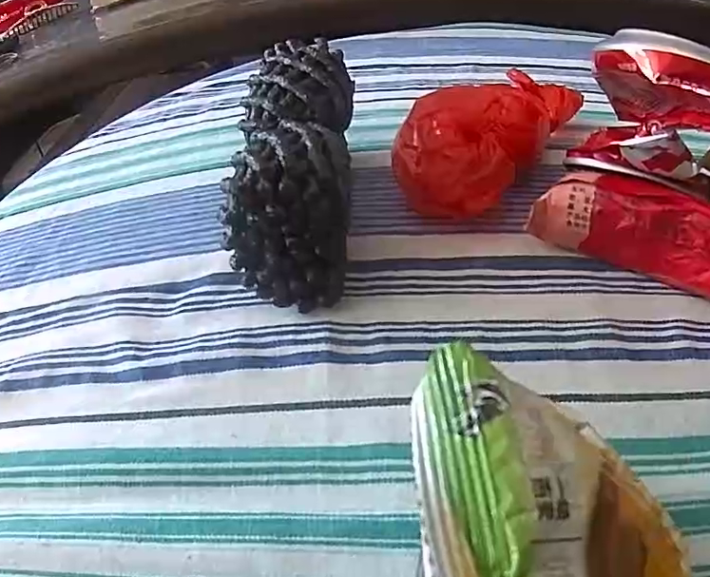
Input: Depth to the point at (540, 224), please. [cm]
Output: It's about 17.2cm away.
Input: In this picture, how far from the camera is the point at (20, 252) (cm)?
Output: Close to 22.9cm.
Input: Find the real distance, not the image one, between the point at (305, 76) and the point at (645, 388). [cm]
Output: That's roughly 14.6cm.
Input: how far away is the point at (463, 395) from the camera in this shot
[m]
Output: Maybe 0.084m.
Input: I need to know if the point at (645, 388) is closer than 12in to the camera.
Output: yep
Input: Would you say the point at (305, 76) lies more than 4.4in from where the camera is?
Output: yep
